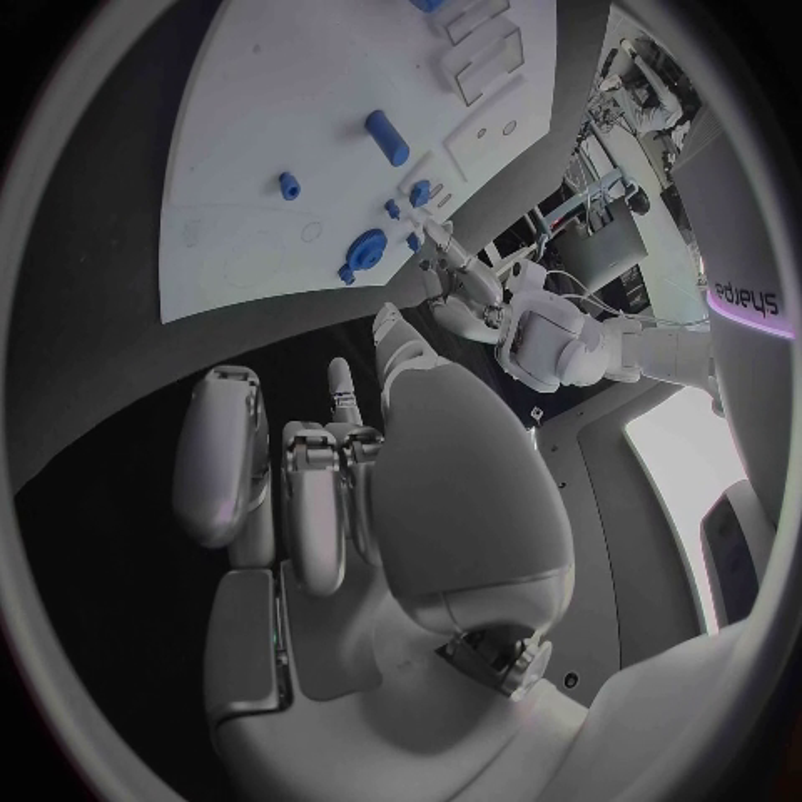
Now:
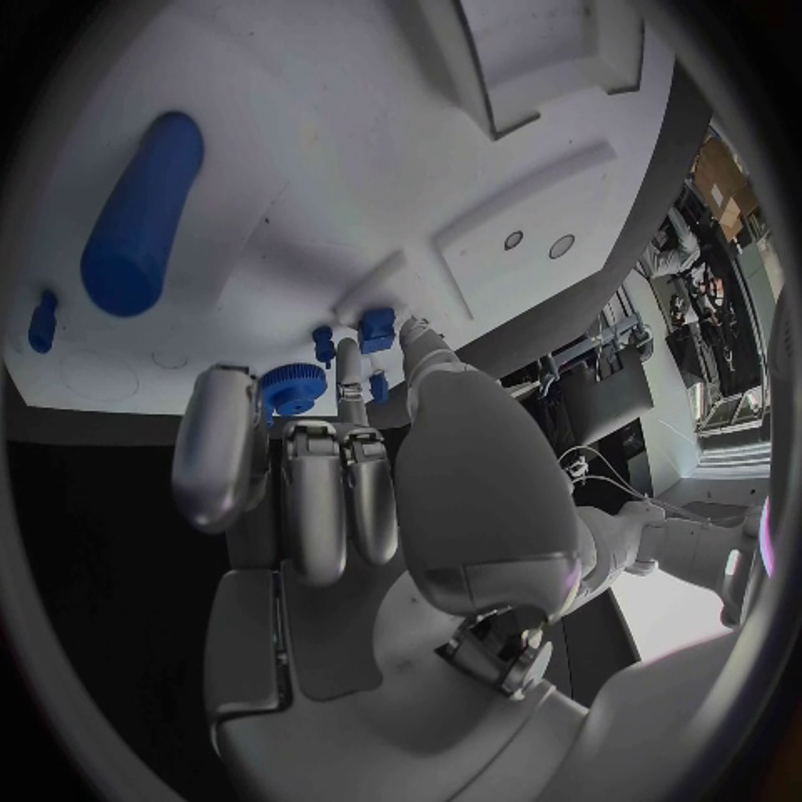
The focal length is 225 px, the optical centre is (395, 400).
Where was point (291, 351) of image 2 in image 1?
[374, 217]
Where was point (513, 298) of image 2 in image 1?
[489, 163]
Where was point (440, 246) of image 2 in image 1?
[447, 145]
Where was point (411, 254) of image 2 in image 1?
[435, 151]
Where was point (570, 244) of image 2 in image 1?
[515, 125]
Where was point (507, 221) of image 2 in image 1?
[477, 125]
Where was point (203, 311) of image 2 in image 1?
[345, 192]
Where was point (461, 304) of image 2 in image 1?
[459, 174]
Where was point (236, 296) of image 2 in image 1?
[359, 184]
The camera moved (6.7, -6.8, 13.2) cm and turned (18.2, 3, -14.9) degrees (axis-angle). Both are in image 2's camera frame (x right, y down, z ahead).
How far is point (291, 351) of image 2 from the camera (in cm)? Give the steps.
In image 1: (374, 217)
Lens distortion: too large to triangulate
Depth ≈ 14.8 cm
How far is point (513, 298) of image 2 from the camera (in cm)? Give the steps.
In image 1: (489, 163)
Lens distortion: too large to triangulate
Depth ≈ 17.8 cm
